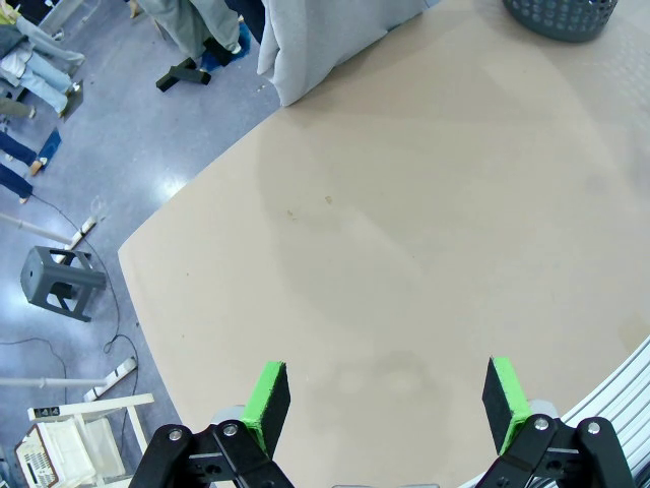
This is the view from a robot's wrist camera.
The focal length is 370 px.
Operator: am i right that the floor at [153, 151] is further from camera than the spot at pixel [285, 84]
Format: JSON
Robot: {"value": true}
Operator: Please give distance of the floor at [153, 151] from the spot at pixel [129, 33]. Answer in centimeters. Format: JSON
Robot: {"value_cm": 151.2}
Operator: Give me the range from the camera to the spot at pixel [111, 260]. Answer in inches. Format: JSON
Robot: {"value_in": 71.5}
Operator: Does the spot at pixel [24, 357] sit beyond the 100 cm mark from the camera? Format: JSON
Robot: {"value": true}
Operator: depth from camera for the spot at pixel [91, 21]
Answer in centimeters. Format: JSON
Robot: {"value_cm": 283.3}
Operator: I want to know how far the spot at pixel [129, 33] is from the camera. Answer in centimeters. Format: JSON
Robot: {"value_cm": 239.0}
